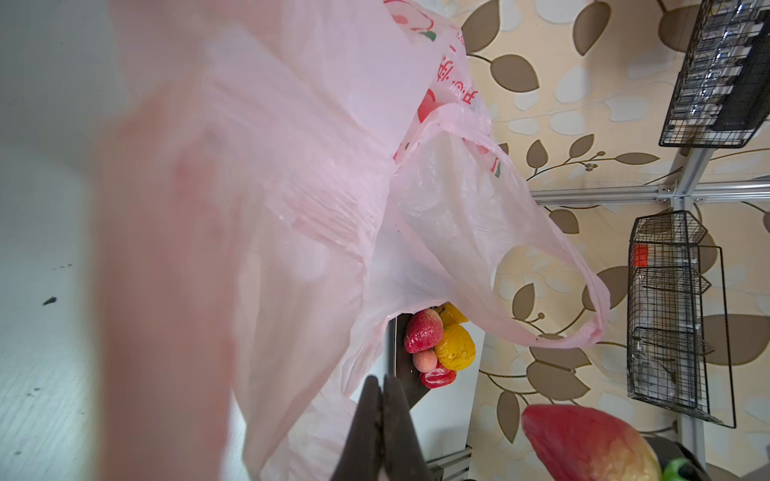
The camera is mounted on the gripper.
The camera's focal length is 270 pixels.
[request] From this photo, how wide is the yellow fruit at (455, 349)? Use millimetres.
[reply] 59 mm
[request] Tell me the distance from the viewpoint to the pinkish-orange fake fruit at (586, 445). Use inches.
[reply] 6.3 in
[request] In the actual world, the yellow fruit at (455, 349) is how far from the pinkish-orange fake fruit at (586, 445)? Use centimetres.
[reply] 25.9 cm
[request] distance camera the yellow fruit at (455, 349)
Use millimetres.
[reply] 415 mm
